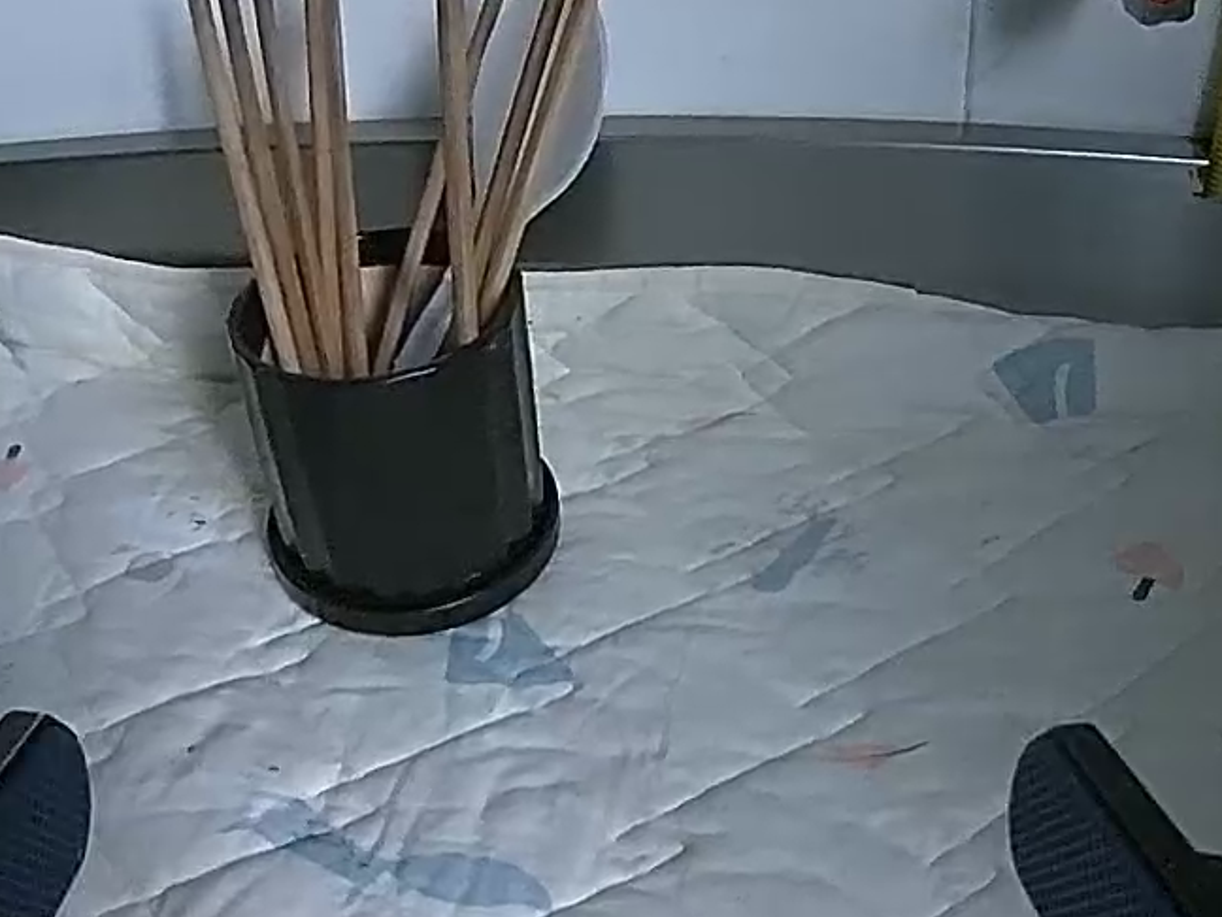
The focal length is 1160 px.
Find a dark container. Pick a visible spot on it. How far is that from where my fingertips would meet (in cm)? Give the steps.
Where the fingertips would meet: pixel (553, 703), depth ≈ 12.9 cm
Dark container: pixel (417, 500), depth ≈ 38.3 cm
Ahead = object depth − fingertip depth = 38.3 − 12.9 = 25.4 cm
Right of the fingertips ≈ -4.3 cm
Down from the fingertips ≈ 0.2 cm
Distance = √(ahead² + right² + down²) = √(25.4² + (-4.3)² + 0.2²) = 25.8 cm
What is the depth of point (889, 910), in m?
0.300
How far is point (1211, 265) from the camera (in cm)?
45.6
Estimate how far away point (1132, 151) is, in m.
0.445
